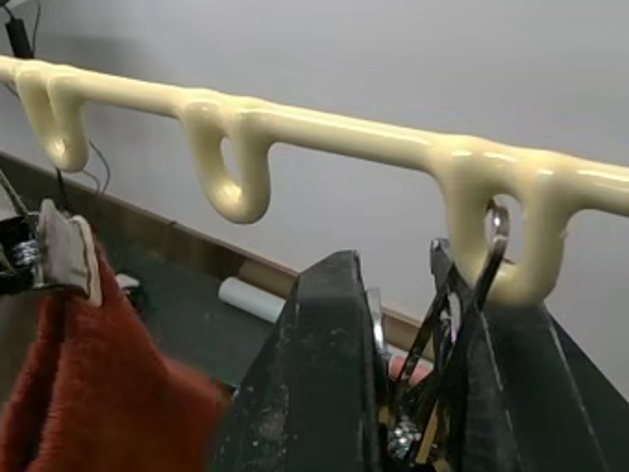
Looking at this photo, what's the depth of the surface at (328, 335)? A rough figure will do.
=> 3 inches
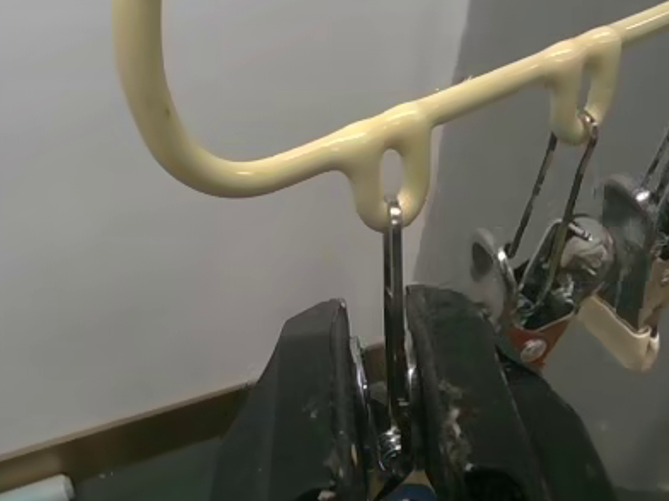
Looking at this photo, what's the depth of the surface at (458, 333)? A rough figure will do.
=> 3 inches
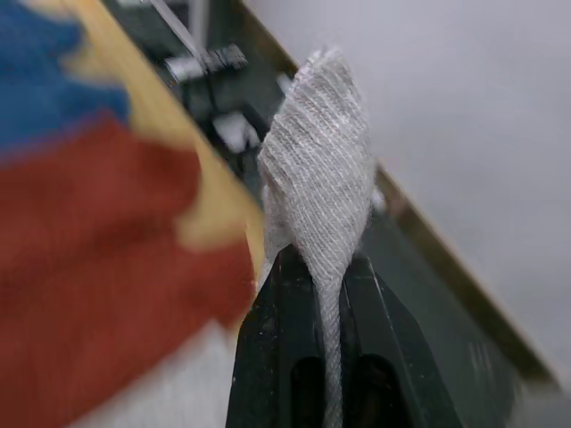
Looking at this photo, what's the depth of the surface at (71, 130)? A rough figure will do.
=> 9 inches
